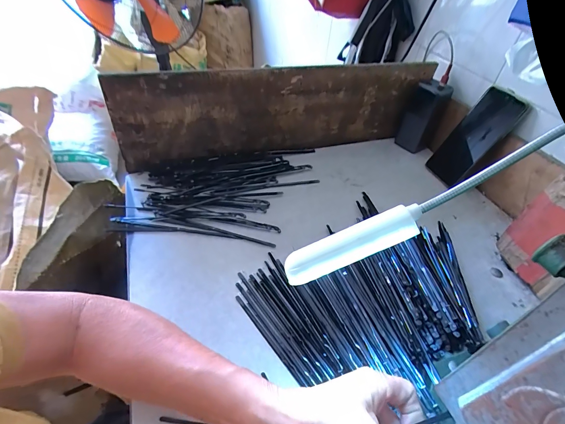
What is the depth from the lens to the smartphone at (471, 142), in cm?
53.7
